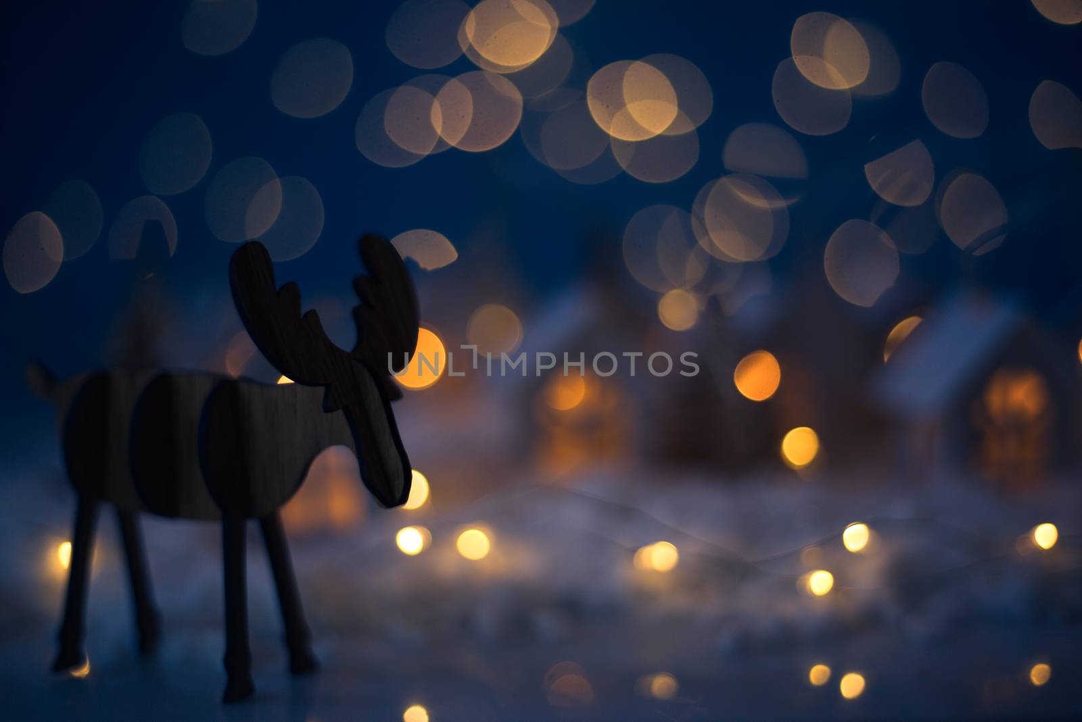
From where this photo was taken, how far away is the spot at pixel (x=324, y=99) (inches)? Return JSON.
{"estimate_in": 15.1}

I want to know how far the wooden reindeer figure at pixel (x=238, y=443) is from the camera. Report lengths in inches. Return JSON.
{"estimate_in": 10.3}

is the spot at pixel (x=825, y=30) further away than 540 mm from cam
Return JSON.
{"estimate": false}

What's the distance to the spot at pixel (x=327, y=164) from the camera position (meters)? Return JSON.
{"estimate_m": 0.385}

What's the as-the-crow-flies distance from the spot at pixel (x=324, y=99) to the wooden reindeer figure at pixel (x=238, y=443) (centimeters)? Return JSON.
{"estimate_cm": 17.7}

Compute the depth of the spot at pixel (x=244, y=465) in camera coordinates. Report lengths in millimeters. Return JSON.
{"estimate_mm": 262}

